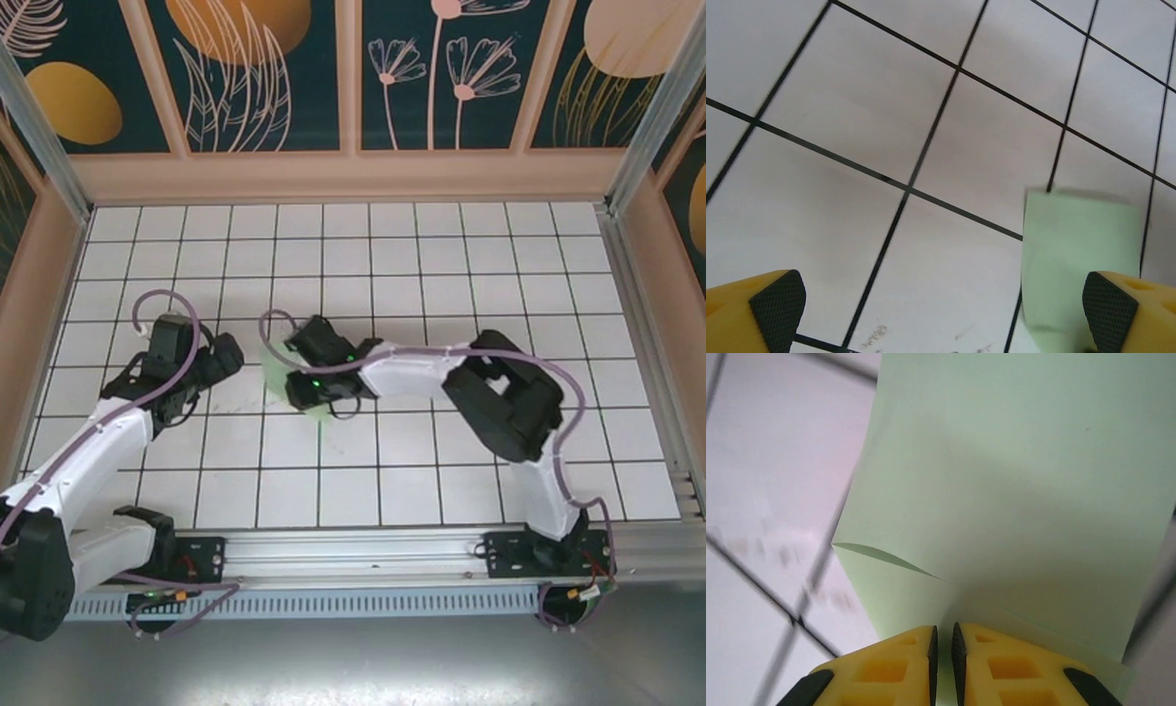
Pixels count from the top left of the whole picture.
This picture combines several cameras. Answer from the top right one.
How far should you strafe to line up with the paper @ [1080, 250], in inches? 4.2 inches to the right
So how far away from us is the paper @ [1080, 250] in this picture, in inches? Around 8.7 inches
